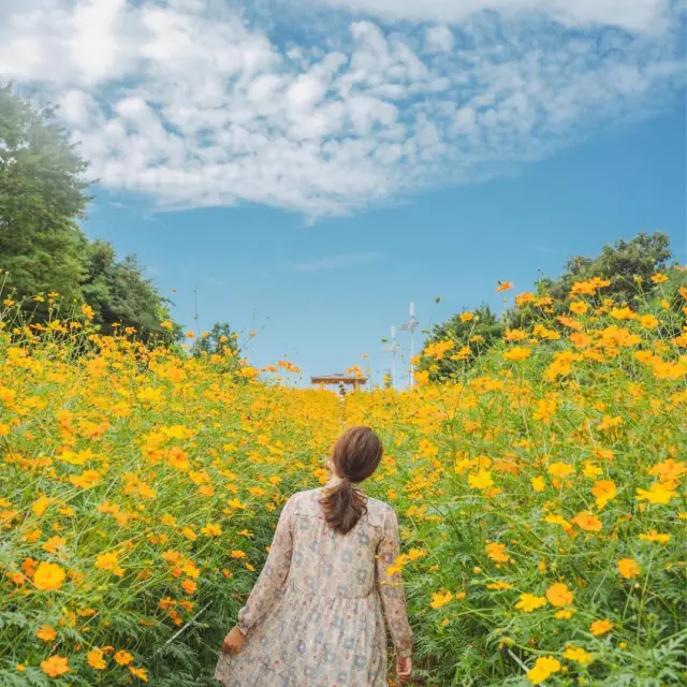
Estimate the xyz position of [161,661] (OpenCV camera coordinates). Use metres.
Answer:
(-0.71, 1.25, 2.89)

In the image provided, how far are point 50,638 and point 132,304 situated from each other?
2709 centimetres

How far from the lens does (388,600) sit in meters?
2.92

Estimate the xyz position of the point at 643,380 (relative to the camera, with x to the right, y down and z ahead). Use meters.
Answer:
(1.17, 0.14, 2.88)

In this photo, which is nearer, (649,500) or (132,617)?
(649,500)

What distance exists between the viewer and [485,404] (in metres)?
3.61

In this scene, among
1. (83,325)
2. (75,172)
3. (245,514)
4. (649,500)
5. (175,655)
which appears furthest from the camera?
(75,172)

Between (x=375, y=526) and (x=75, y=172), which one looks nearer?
(x=375, y=526)

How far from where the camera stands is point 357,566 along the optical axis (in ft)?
9.45

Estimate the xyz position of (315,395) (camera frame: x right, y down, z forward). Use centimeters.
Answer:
(-57, 105, 1482)

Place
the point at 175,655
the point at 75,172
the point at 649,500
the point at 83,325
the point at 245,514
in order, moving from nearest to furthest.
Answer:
1. the point at 649,500
2. the point at 175,655
3. the point at 245,514
4. the point at 83,325
5. the point at 75,172

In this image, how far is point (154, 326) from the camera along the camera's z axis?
2747 cm

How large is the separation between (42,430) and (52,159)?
25.6 meters

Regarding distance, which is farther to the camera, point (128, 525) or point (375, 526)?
point (375, 526)

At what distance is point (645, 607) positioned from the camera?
2.00 metres

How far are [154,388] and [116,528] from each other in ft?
4.58

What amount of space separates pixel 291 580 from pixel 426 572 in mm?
869

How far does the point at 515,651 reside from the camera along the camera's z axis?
2545 millimetres

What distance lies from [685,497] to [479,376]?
2.20 meters

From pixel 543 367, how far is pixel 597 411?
4.77ft

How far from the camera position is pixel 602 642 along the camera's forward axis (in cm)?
173

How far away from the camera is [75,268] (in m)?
24.7

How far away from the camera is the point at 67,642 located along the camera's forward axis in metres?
2.29
